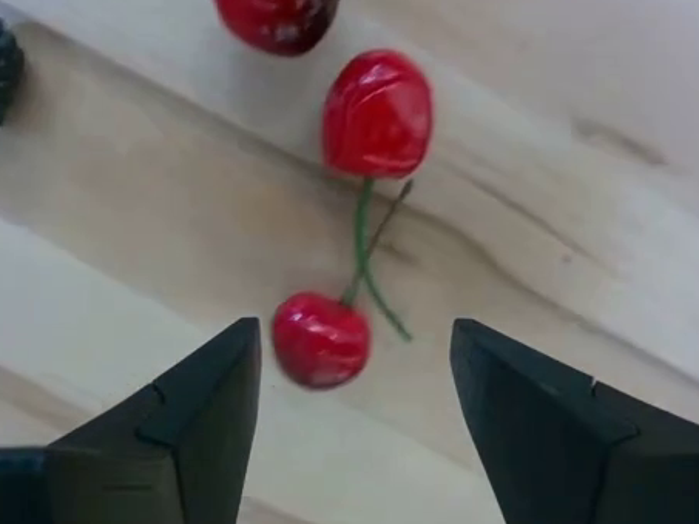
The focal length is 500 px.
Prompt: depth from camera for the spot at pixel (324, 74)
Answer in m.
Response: 0.114 m.

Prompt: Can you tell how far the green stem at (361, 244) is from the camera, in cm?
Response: 12.5 cm.

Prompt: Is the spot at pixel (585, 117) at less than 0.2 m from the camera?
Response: Yep.

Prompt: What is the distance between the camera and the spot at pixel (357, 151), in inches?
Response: 3.8 in.

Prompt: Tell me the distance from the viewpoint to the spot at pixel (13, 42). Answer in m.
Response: 0.106 m.

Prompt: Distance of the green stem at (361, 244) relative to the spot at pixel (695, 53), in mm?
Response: 85 mm.

